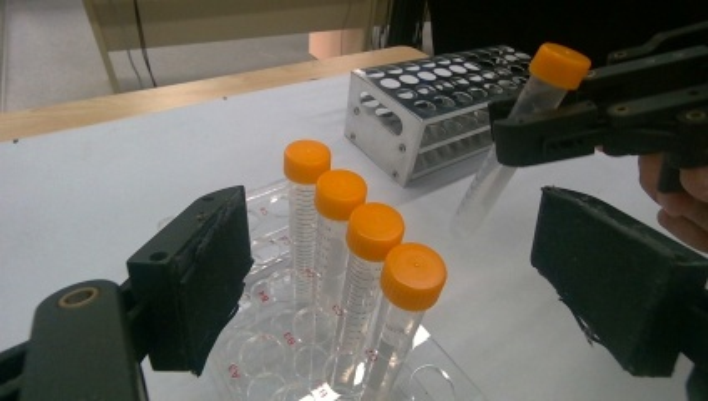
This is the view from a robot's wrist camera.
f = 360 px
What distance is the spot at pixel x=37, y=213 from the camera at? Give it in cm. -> 27.4 cm
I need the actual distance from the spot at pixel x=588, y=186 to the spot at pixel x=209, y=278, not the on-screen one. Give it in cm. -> 40.6 cm
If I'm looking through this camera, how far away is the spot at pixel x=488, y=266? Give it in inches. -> 11.1 in
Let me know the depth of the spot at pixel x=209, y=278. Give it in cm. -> 7.5 cm
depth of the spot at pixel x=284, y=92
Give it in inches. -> 18.1 in
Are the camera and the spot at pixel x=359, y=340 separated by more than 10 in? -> no
